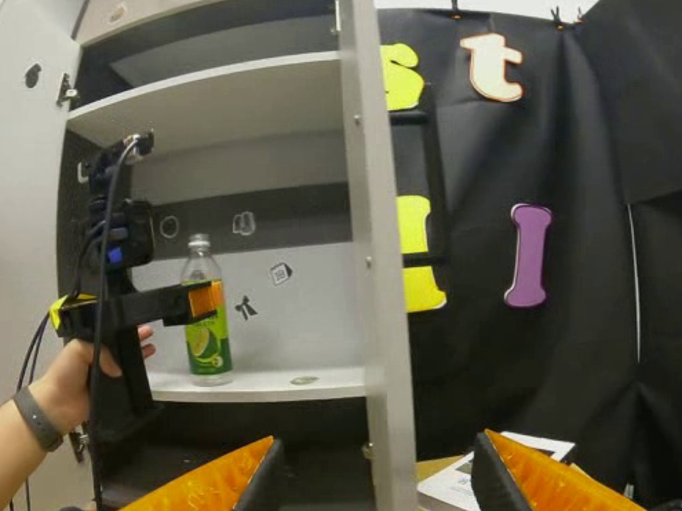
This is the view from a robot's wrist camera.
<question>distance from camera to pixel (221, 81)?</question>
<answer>0.488 m.</answer>
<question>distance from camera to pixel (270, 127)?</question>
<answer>0.676 m.</answer>
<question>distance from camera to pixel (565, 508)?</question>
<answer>0.078 m.</answer>
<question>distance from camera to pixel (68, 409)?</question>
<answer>0.275 m.</answer>
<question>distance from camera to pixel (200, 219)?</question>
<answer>0.730 m.</answer>
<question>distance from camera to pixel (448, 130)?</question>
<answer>0.972 m.</answer>
